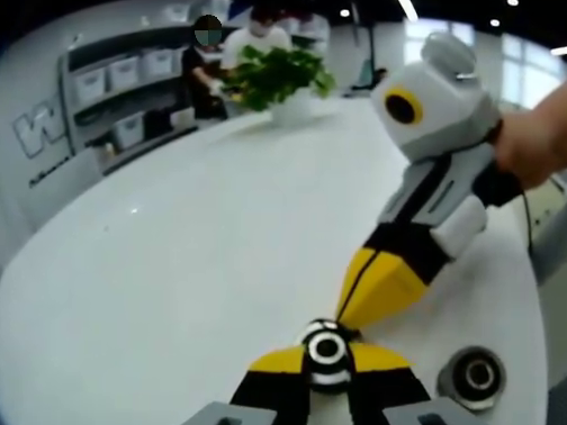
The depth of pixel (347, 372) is 10.0 cm.
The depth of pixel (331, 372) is 10.2 cm.
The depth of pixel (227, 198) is 34.3 cm.
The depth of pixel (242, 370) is 12.7 cm.
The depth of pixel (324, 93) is 74.6 cm.
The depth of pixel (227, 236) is 25.9 cm.
